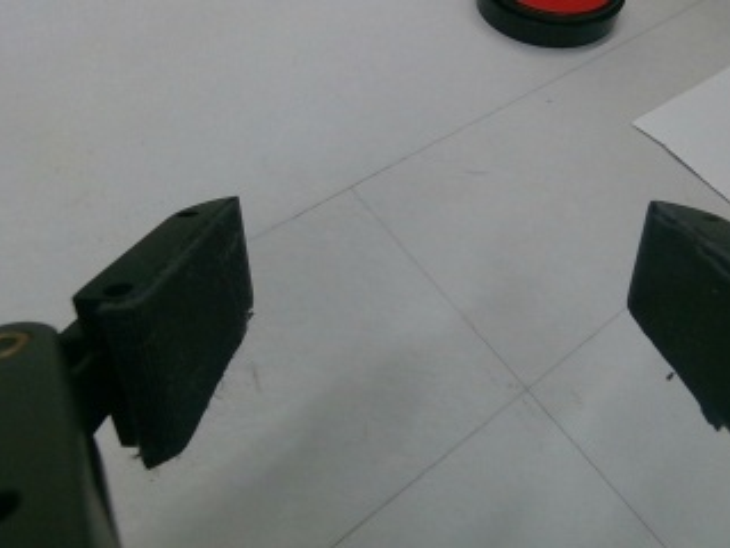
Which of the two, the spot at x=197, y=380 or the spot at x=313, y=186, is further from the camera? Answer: the spot at x=313, y=186
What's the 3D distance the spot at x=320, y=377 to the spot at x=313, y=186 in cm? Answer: 7.2 cm
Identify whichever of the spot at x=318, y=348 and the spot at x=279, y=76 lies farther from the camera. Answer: the spot at x=279, y=76
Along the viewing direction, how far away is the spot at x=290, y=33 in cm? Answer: 22.7 cm
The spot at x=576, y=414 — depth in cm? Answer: 13.5 cm
